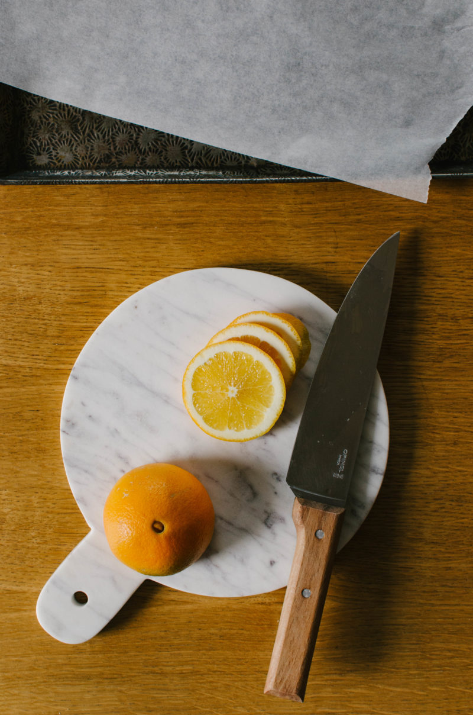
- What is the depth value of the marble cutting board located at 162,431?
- 43.4 centimetres
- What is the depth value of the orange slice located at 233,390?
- 39.8 centimetres
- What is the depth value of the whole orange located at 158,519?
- 37.2 centimetres
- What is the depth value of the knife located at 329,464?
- 41.5 centimetres
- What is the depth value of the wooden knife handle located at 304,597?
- 40.5 centimetres
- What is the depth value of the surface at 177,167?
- 45.4 centimetres
